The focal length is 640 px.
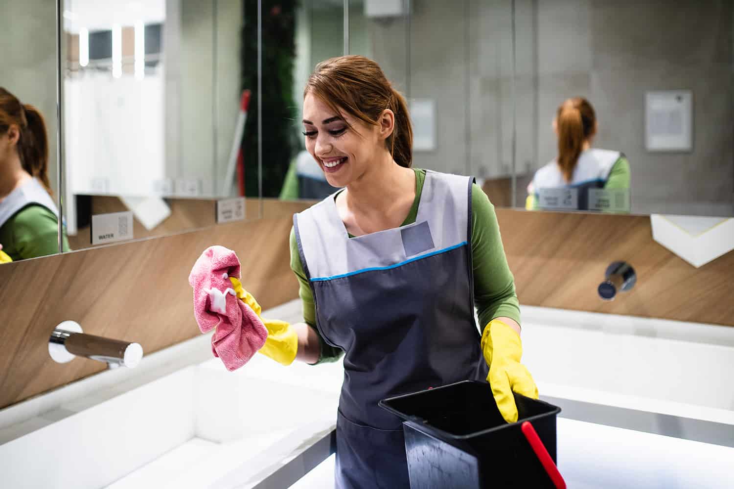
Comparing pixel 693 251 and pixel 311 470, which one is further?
pixel 693 251

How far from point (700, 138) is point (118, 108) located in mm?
1324

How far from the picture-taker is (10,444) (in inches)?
41.0

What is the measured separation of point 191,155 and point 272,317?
1.61 ft

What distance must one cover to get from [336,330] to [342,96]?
0.37 m

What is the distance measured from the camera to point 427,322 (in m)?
1.00

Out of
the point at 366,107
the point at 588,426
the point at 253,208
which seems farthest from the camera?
the point at 253,208

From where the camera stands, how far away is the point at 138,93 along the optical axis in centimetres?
154

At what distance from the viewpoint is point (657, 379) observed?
148cm

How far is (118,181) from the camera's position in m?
1.40

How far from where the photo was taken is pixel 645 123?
153 cm

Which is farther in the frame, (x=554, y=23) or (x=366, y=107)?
(x=554, y=23)

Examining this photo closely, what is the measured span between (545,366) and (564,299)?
191 mm

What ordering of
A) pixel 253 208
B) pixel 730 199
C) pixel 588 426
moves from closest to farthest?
pixel 588 426 → pixel 730 199 → pixel 253 208

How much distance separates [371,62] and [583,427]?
758mm

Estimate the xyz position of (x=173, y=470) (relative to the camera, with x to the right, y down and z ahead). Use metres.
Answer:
(-0.38, 0.45, 1.27)

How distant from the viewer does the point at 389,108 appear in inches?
41.4

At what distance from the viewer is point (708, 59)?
144 cm

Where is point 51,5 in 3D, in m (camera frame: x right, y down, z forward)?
(-0.57, -0.43, 1.15)

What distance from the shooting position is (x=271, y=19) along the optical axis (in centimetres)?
201

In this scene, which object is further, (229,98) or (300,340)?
(229,98)

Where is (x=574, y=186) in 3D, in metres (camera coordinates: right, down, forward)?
(0.53, -0.15, 1.63)

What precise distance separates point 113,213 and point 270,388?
1.60ft
